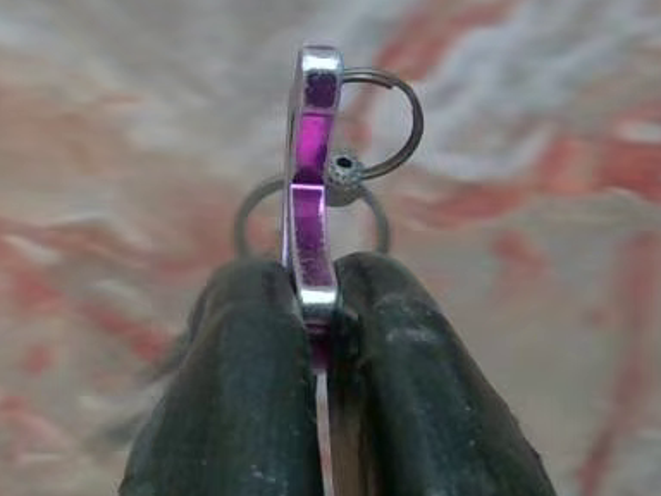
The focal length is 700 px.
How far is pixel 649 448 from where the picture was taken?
1.663 ft

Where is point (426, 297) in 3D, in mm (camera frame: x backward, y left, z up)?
(-85, -11, -6)

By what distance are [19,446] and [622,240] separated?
39.3 centimetres

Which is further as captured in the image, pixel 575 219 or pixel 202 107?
pixel 575 219

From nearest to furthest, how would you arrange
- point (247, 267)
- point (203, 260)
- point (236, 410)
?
1. point (236, 410)
2. point (247, 267)
3. point (203, 260)

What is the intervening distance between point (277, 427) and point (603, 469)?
0.514 metres

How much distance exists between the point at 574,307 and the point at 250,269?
1.206 ft

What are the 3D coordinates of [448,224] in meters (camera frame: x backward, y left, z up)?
(-0.374, -0.060, 0.013)

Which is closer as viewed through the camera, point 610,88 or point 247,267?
point 247,267

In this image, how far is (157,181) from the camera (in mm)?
341

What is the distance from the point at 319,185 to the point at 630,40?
0.271 meters

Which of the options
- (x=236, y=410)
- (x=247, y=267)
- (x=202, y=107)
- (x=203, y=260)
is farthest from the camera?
(x=203, y=260)

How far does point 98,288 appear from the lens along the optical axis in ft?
1.238

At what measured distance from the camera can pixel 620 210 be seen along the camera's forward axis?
15.04 inches

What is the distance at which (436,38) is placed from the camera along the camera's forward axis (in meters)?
0.315

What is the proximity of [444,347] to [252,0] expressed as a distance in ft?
0.832

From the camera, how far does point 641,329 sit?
0.437 m

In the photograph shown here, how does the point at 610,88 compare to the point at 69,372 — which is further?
the point at 69,372

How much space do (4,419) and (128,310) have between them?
0.129m

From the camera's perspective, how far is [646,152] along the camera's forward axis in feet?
1.191

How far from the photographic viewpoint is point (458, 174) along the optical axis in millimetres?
357

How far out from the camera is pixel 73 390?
0.422m

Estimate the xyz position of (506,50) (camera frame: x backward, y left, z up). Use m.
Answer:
(-0.322, -0.078, 0.089)
